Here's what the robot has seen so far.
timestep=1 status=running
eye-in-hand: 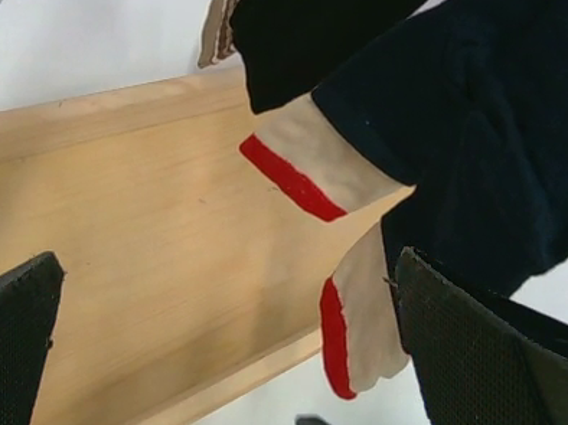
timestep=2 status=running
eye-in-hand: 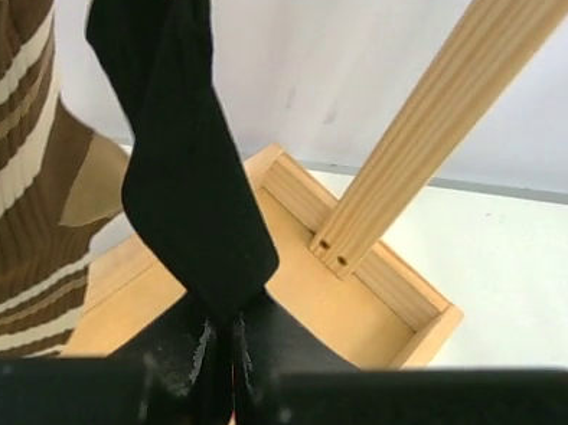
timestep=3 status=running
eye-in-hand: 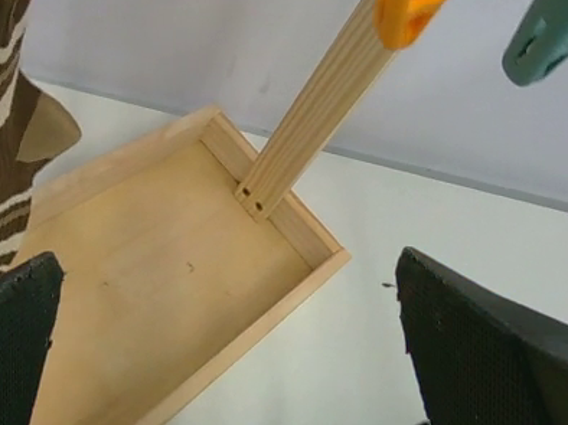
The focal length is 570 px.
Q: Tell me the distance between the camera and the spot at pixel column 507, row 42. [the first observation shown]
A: About 8 inches from the camera.
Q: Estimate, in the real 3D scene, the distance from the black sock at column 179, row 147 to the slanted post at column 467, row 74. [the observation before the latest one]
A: Approximately 12 inches.
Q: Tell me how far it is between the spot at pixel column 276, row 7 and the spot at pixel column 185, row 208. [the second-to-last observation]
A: It's about 16 inches.
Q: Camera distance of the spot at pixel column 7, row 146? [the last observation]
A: Around 11 inches.
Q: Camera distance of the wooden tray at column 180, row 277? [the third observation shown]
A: Maybe 22 inches.
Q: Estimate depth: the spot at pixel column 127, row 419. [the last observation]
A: It's 19 inches away.
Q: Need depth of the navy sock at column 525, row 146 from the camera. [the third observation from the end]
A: I'd say 7 inches.
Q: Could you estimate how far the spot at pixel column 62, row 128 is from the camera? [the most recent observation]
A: It's 13 inches away.
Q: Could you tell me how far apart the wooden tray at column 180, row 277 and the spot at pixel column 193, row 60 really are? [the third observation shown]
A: 10 inches or so.
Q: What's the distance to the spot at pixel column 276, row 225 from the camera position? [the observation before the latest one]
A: Estimated at 22 inches.
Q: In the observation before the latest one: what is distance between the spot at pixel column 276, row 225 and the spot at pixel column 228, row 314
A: Around 18 inches, point to point.
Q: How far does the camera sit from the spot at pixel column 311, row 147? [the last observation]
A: Looks like 21 inches.
